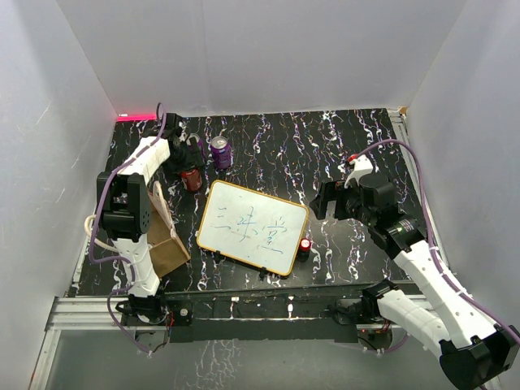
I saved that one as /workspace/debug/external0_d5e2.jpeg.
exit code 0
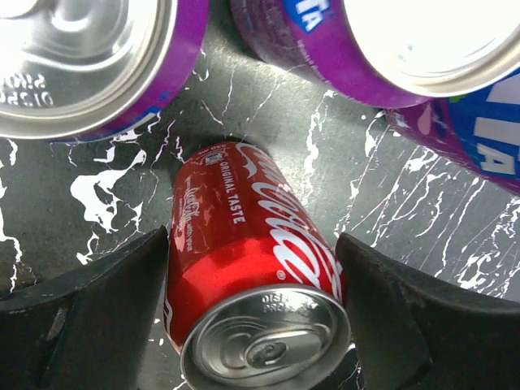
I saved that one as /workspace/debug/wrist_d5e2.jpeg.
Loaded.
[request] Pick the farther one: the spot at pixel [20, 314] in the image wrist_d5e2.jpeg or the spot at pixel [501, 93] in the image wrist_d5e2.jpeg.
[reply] the spot at pixel [501, 93] in the image wrist_d5e2.jpeg
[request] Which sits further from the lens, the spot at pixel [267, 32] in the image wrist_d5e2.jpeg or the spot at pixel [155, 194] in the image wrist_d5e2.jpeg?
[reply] the spot at pixel [155, 194] in the image wrist_d5e2.jpeg
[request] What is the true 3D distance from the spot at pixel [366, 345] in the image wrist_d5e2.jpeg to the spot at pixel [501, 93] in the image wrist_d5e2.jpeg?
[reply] approximately 9.9 cm
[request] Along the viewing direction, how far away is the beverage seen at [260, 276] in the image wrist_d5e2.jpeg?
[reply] approximately 8.8 cm
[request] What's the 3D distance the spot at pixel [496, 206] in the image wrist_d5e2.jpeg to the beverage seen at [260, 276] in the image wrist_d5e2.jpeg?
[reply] approximately 24.7 cm
